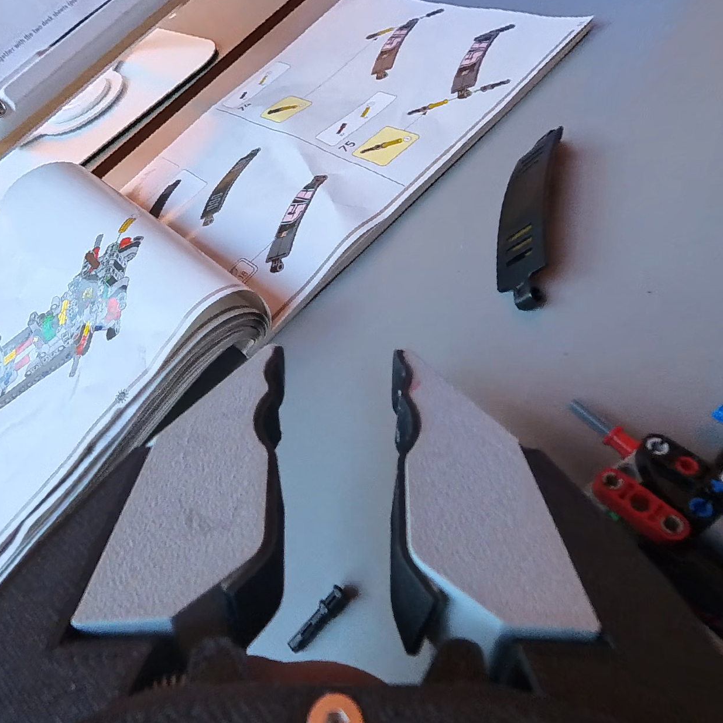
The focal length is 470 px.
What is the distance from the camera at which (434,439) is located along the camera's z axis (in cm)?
9.5

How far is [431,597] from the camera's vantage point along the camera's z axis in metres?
0.07

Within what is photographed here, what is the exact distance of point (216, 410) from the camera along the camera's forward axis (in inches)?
3.99

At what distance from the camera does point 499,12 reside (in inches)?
12.63

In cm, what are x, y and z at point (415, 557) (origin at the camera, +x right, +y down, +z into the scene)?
(0.8, 3.0, 7.0)

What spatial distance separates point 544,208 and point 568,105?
9.5 centimetres

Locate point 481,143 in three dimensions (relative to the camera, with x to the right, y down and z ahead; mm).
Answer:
(63, -113, 264)

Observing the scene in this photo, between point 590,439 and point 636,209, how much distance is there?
0.361 feet

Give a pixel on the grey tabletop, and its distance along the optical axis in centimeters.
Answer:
(690, 89), 24.3 centimeters

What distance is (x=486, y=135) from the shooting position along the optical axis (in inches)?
10.46

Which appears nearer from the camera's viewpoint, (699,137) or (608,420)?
(608,420)

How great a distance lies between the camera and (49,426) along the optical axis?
0.652ft

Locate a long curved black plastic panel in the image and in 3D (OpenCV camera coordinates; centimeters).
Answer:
(527,223), at (6.8, -5.5, 20.4)

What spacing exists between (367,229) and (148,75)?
12.47 inches

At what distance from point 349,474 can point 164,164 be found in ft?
0.87

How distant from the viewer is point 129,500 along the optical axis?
7.8cm

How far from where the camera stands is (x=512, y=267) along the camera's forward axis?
0.659ft

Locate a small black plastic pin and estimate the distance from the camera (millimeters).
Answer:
[321,616], 146 millimeters
